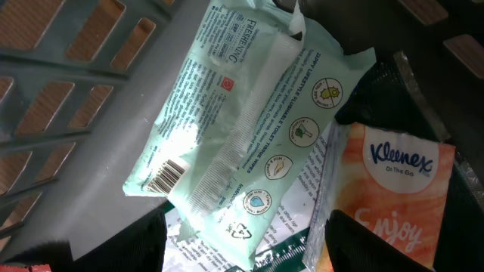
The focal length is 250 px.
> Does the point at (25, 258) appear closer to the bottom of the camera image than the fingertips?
yes
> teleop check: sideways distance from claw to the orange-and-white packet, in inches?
right by 2.4
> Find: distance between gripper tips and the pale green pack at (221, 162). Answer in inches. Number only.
1.2
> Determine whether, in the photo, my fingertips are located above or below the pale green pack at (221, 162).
below
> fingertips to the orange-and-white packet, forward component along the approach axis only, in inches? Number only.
0.6
